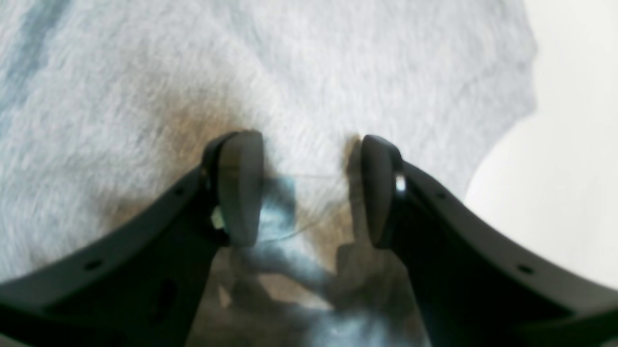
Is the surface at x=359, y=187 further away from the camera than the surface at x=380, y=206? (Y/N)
Y
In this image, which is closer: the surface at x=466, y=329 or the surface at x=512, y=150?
The surface at x=466, y=329 is closer to the camera.
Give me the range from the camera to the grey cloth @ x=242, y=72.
The grey cloth @ x=242, y=72 sits about 111 millimetres away.
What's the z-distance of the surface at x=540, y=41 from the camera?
Maybe 112 millimetres.
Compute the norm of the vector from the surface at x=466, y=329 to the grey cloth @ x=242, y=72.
Best guess: 114 millimetres.
